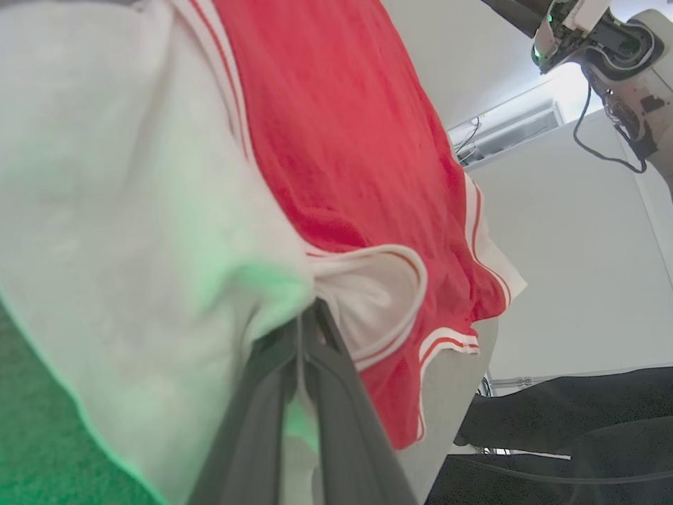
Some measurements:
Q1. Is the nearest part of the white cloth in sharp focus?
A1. No, the nearest part of the white cloth looks soft and blurry.

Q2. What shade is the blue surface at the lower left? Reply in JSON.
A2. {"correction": "The surface at the lower left is not blue", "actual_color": "green"}

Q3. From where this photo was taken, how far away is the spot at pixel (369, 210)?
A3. 6.5 inches.

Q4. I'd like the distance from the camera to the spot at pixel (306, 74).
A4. 5.9 inches.

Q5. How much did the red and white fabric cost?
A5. I can't tell its price from the photo.

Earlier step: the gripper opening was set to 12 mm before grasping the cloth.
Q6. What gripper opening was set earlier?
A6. 12 mm

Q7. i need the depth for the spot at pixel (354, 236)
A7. 5.7 inches.

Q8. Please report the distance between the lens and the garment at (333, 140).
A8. 6.0 inches.

